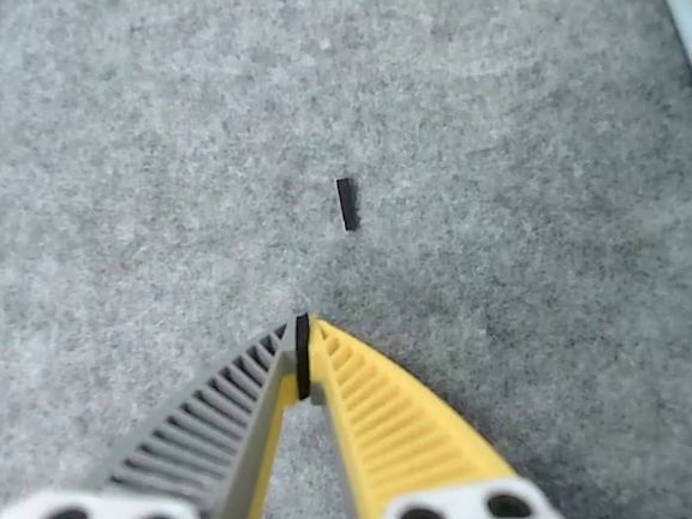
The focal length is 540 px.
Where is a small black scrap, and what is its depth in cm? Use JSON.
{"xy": [347, 202], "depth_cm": 13.6}
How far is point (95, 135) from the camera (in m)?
0.146
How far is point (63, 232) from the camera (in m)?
0.145
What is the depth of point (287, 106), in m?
0.141
